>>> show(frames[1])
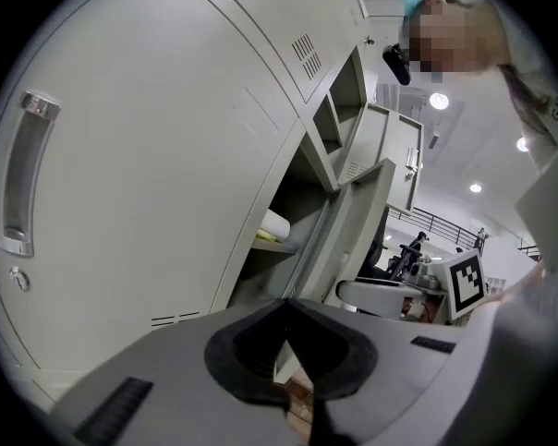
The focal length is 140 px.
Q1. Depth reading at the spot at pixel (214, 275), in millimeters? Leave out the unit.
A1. 171

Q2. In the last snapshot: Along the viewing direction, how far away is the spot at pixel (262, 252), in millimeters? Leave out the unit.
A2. 536

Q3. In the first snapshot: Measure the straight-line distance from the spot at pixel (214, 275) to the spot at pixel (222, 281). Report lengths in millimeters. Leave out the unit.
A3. 19

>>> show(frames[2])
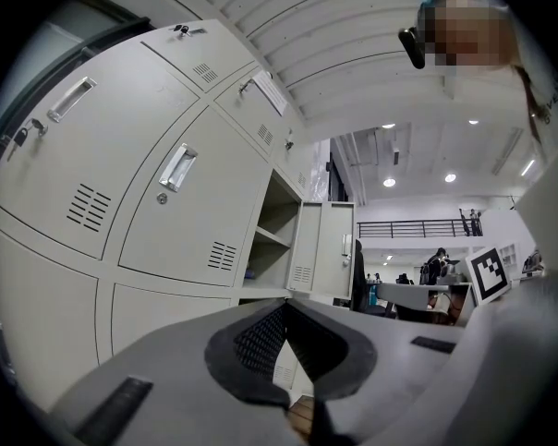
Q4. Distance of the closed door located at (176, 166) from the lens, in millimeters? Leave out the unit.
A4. 249

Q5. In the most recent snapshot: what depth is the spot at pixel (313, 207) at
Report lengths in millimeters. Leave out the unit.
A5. 671

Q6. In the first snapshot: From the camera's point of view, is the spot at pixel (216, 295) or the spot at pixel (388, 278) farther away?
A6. spot at pixel (388, 278)

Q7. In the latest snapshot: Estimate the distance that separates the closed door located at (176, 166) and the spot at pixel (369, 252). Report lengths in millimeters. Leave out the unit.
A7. 7086

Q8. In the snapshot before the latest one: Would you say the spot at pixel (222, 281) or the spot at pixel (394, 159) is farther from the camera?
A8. spot at pixel (394, 159)

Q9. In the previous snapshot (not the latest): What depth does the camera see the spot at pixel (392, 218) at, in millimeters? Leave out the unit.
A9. 5008

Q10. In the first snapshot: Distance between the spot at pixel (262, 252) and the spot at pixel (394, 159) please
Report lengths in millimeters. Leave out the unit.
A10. 597

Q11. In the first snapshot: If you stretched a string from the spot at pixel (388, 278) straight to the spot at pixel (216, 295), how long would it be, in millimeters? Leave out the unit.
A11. 1315

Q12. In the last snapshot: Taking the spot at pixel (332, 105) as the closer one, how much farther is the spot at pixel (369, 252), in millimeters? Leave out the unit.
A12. 4243

